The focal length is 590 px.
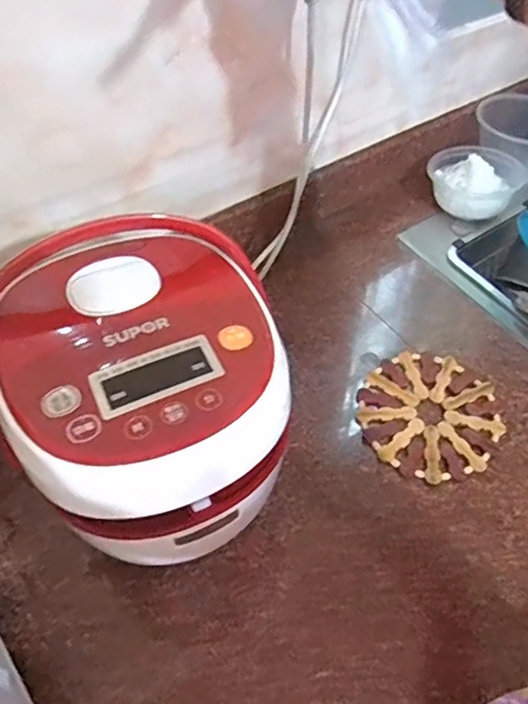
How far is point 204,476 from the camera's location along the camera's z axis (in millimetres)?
400

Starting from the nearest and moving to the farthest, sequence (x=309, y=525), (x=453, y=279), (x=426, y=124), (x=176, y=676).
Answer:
1. (x=176, y=676)
2. (x=309, y=525)
3. (x=453, y=279)
4. (x=426, y=124)

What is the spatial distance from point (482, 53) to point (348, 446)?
594mm

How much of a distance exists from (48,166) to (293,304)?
12.34 inches

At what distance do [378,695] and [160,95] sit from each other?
1.860 feet

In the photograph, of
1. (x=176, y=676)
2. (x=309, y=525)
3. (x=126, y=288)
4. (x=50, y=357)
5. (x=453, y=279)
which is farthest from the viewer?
(x=453, y=279)

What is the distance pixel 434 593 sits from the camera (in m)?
0.532

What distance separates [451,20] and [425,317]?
41.9 cm

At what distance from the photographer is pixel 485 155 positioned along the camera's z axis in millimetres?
830

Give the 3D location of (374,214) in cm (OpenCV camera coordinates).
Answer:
(16.2, -20.2, 84.2)

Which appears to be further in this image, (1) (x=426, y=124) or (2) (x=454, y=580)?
(1) (x=426, y=124)

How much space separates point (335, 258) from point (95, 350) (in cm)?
45.0

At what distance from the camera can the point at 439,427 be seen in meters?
0.625

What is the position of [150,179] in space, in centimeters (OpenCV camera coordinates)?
(-11.6, -18.2, 62.6)

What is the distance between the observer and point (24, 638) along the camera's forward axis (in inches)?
20.49

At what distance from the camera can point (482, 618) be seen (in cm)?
51.8

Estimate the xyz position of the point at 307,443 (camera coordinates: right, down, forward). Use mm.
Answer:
(48, 95, 624)

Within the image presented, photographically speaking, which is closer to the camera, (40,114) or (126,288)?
(126,288)

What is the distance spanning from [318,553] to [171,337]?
269mm

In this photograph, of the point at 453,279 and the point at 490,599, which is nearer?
the point at 490,599

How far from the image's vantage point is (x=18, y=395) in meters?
0.393

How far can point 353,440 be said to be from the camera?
624 millimetres

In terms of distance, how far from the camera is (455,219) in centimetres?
82.3
